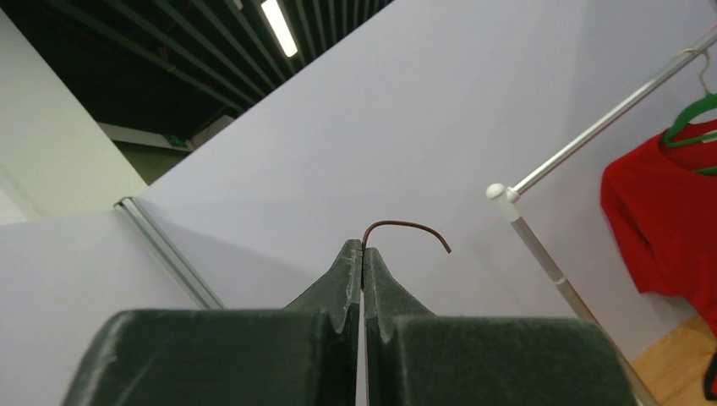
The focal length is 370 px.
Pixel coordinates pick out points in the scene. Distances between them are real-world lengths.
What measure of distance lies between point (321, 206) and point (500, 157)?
1.273 ft

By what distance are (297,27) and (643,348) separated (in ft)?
11.253

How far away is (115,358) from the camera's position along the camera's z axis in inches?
1.24

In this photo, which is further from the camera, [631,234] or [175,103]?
[175,103]

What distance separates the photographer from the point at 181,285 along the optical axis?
0.717m

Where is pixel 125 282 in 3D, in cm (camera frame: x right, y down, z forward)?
(-40.5, 12.7, 61.1)

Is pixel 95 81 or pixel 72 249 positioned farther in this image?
pixel 95 81

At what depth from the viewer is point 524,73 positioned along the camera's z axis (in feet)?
2.462

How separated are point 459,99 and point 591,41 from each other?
0.302 metres

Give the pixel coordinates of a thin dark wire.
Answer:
(399, 223)

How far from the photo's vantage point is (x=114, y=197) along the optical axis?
3.817 ft

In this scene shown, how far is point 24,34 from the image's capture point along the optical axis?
1.826 meters

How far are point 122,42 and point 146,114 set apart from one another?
80.2 centimetres

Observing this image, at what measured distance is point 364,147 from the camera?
751mm

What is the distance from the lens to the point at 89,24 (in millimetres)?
2022

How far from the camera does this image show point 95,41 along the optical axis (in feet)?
7.039

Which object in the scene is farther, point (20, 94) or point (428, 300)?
point (20, 94)

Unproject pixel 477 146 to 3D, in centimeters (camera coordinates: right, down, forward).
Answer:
(23.4, -12.5, 75.9)
